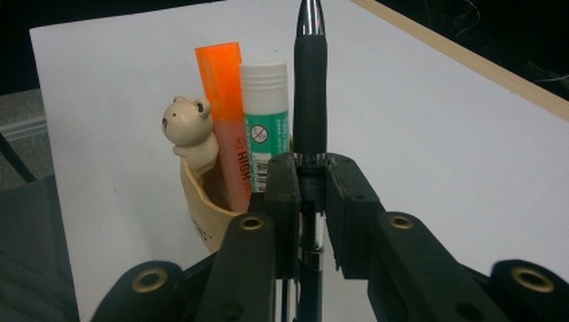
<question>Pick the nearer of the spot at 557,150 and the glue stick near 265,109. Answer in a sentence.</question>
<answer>Pretty sure it's the glue stick near 265,109.</answer>
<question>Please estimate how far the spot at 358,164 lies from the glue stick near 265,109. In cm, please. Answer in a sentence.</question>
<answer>That's roughly 14.4 cm.</answer>
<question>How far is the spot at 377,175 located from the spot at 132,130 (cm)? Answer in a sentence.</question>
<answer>It's about 23.4 cm.</answer>
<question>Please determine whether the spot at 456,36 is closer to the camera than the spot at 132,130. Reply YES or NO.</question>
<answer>NO</answer>
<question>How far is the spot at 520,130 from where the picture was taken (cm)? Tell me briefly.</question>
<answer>Looks like 32.0 cm.</answer>
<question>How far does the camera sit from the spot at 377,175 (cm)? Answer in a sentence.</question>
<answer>It's roughly 26.2 cm from the lens.</answer>
